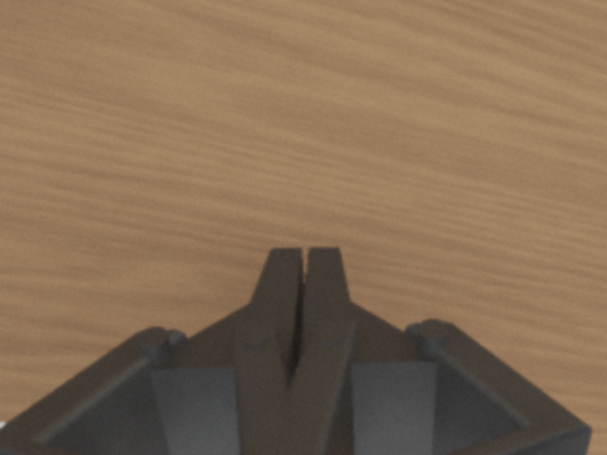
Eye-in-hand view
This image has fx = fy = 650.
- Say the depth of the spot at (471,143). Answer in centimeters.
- 13.7 centimeters
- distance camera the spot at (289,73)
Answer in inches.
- 5.0 inches
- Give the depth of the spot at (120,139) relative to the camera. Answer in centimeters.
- 12.6 centimeters
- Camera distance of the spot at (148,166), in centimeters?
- 12.8 centimeters
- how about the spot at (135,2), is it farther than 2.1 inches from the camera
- Yep
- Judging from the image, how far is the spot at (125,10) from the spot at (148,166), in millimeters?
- 29 millimeters
